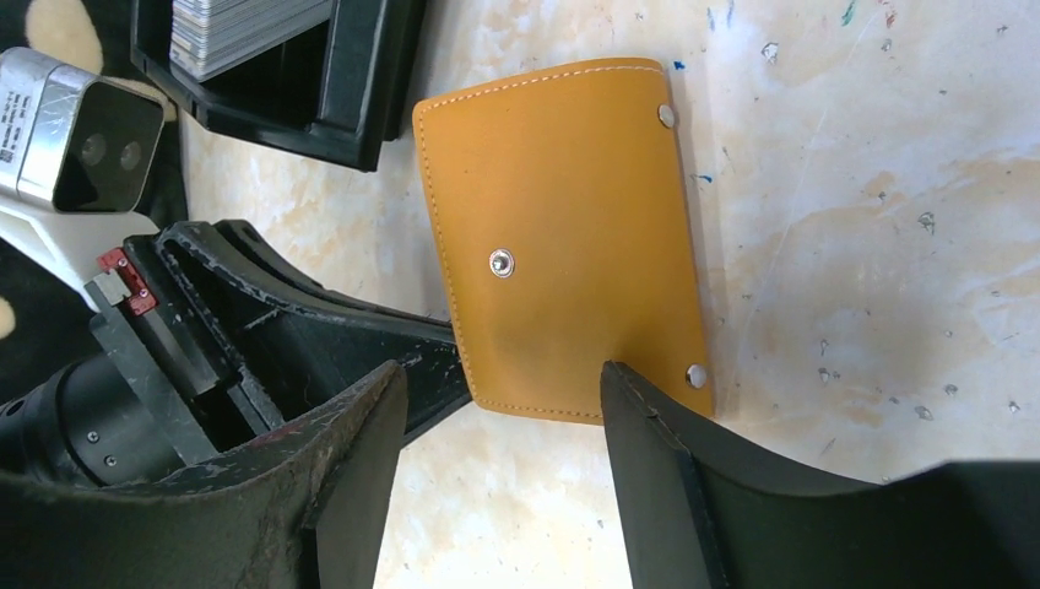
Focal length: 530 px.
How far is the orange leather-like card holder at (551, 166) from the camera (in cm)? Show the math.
Physical size ≈ 10.3 cm
Edge pixels: (536, 72), (586, 422)
Apparent size = √((586 − 536)² + (422 − 72)²) = 354 px
Depth = focal length × physical size ÷ apparent size = 530 × 10.3 ÷ 354 = 15.4 cm
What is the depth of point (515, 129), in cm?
15.4
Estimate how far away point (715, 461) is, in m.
0.079
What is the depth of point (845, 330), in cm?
12.8
